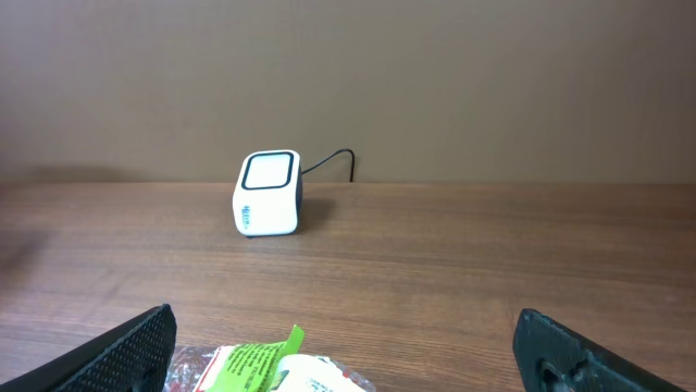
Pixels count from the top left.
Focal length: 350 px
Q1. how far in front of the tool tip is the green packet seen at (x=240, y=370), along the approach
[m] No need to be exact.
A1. 0.11 meters

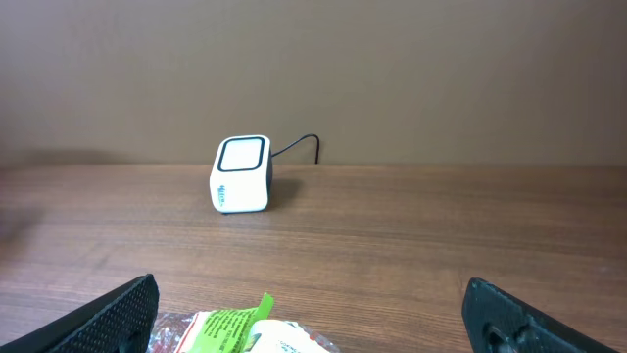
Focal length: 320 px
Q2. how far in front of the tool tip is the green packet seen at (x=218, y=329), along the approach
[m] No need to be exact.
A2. 0.11 meters

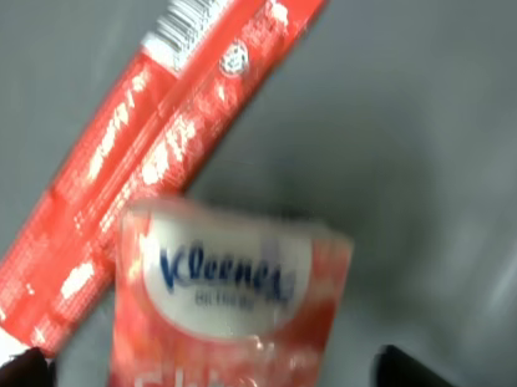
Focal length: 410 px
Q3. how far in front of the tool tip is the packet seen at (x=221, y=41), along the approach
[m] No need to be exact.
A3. 0.05 meters

